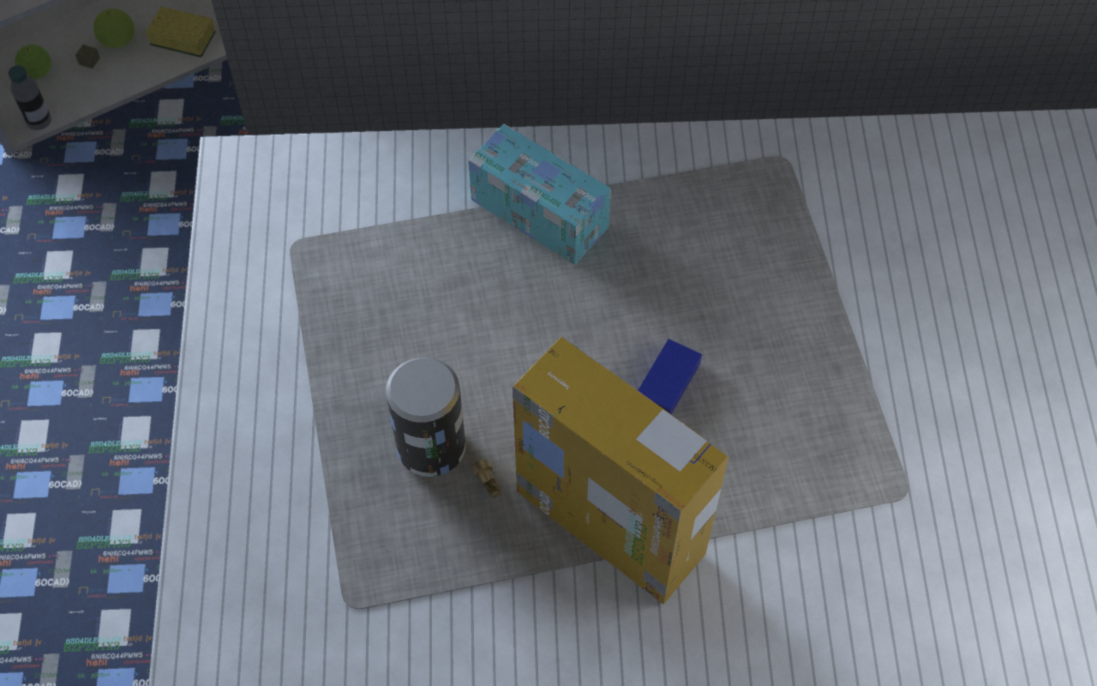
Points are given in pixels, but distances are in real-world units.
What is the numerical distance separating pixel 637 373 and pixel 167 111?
1.61 metres

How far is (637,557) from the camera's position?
133.8 cm

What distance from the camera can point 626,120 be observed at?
201.6 cm

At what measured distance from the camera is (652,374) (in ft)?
4.84

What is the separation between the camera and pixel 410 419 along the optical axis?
4.397 ft

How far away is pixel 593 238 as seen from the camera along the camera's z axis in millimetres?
1566

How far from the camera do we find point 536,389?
1.25 metres

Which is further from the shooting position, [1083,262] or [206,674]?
[1083,262]

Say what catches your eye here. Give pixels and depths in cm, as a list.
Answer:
- can (427,416): 133.9 cm
- block (670,375): 147.6 cm

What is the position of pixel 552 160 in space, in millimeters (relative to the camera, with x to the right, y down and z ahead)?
(4, -185, 1543)

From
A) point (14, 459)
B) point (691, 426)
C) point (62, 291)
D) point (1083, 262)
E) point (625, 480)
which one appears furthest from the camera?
point (62, 291)

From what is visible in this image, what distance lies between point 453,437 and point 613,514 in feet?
0.59

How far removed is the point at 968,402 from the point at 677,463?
1.340 feet

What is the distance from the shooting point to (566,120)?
201.1 centimetres

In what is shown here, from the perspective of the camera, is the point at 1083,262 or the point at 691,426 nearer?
the point at 691,426

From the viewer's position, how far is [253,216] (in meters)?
1.60

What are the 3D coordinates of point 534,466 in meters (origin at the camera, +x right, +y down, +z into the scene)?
(-0.013, 0.111, 1.354)

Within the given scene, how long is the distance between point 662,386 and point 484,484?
198 millimetres
